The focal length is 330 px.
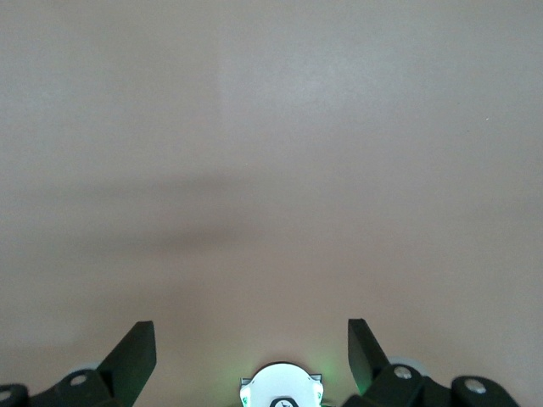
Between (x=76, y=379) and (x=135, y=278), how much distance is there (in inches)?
24.35

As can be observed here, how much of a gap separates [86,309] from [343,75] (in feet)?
2.29

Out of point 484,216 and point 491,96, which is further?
point 484,216

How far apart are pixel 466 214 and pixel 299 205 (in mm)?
343

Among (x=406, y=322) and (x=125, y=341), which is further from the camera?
(x=406, y=322)

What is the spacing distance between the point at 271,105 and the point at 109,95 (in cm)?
29.1

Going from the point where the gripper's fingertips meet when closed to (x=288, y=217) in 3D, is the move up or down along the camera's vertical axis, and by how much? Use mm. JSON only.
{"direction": "up", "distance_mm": 35}

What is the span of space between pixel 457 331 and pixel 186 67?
0.79 m

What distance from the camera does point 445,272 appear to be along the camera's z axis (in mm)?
693

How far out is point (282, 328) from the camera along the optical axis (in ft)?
2.34

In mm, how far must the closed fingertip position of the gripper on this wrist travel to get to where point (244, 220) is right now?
490

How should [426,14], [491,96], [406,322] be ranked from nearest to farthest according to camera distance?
[426,14] < [491,96] < [406,322]

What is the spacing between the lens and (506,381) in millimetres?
767

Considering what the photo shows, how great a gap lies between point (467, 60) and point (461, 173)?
20.8cm

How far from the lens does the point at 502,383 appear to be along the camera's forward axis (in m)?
0.77

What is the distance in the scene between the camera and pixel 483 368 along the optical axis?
756mm

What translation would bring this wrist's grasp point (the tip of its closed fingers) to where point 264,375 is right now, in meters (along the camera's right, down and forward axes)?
(-0.010, 0.313, 0.550)

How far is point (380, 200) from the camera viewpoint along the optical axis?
0.65 metres

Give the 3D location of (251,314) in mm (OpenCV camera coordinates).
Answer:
(-47, 234, 701)

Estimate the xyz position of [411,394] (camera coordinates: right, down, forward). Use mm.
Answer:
(40, 55, 94)

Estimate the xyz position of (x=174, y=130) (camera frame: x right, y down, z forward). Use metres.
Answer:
(-0.183, -0.138, 0.603)

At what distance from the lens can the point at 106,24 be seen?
557 millimetres

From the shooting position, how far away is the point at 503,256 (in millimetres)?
689

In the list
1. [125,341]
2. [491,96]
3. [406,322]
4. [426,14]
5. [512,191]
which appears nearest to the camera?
[125,341]

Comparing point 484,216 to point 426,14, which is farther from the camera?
point 484,216

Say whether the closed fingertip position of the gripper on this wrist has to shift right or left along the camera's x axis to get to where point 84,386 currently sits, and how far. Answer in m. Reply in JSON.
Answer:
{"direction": "left", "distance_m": 0.047}

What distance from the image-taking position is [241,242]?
26.02 inches
